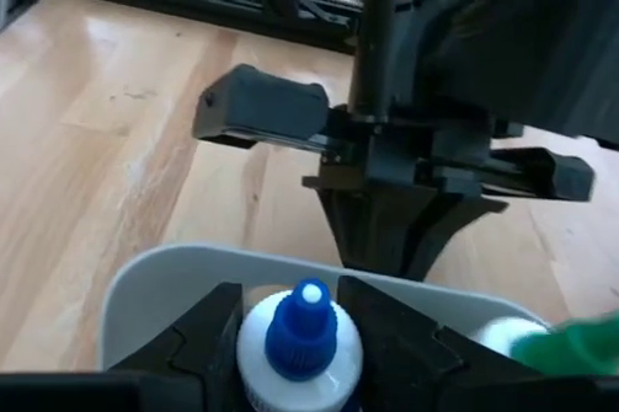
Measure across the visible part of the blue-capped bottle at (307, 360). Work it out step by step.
True size: about 2.6 cm
Opposite edges: (238, 360), (362, 360)
Size in the image = 362 - 238 = 124 px
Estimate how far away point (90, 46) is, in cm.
32.2
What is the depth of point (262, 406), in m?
0.08
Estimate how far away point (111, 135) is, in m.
0.26
